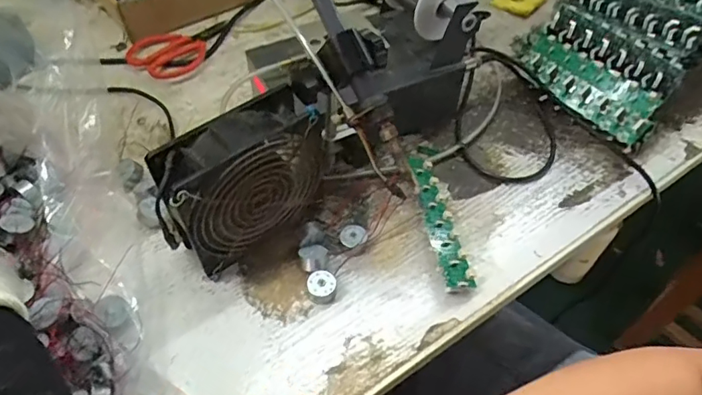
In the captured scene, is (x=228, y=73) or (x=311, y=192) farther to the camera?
(x=228, y=73)

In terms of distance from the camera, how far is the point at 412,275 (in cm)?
43.2

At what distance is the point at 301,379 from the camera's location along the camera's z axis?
1.236 feet

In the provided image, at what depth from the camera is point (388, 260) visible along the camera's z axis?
44.2 cm

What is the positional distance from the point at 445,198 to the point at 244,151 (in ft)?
0.652

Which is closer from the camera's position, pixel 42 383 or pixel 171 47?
pixel 42 383

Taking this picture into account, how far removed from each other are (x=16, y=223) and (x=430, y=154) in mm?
364

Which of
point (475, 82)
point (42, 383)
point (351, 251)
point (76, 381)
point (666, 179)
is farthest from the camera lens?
point (475, 82)

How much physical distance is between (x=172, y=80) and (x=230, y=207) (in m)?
0.256

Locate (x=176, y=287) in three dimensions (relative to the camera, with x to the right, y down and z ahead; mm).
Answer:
(-139, 72, 418)

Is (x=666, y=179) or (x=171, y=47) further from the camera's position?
(x=171, y=47)

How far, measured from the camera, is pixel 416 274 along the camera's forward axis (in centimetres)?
43.3

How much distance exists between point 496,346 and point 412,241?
14.7 centimetres

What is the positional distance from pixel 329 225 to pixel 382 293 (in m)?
0.081

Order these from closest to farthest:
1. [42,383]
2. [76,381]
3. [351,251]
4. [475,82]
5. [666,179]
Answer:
[42,383] → [76,381] → [351,251] → [666,179] → [475,82]

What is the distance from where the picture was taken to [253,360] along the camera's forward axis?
38.6 cm

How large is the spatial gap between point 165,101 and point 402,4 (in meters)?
0.261

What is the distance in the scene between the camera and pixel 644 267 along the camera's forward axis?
4.171 ft

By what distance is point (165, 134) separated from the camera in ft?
1.693

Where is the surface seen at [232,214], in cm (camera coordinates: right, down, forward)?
(-8.8, 1.3, 38.7)

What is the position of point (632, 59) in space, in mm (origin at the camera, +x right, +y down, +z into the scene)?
(271, -132, 503)

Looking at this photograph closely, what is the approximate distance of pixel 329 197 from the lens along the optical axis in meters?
0.479

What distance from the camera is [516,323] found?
54.0cm
